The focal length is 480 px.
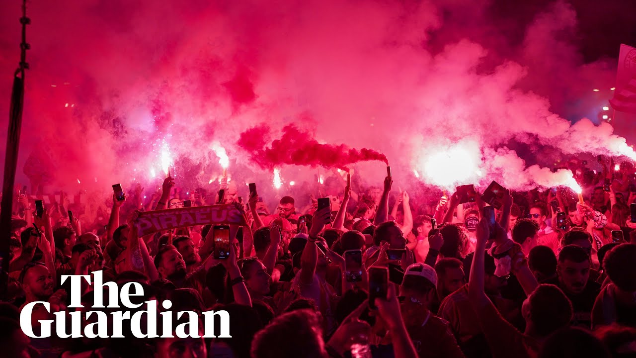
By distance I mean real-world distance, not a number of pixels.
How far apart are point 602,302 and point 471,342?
98cm

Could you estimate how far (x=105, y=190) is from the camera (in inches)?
585

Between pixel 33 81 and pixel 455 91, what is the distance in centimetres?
1182

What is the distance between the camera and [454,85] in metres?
13.1

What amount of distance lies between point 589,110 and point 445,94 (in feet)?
32.5

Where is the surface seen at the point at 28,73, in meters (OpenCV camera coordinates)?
(-8.03, -2.91, 13.41)

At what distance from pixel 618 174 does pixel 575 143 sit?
394cm

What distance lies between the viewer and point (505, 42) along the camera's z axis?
14.5 meters

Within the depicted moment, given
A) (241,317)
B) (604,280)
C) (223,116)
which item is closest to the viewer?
(241,317)

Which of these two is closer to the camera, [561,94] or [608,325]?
[608,325]

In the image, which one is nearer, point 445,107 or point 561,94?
point 445,107

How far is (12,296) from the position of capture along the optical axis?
4617mm

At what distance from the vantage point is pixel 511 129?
40.0ft

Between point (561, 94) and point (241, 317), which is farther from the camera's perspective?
point (561, 94)

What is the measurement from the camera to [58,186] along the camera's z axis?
1384cm

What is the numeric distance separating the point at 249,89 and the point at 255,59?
953 mm

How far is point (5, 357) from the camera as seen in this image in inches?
106

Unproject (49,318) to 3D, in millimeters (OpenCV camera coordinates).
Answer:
(-2112, 1102, 3809)

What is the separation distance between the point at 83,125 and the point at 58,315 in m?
13.2

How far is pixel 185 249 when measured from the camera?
225 inches

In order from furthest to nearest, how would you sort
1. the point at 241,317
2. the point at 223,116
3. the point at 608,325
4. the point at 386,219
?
the point at 223,116, the point at 386,219, the point at 241,317, the point at 608,325

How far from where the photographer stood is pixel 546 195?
12.5 meters

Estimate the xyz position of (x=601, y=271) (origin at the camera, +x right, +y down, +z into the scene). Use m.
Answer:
(3.14, 1.02, 5.34)
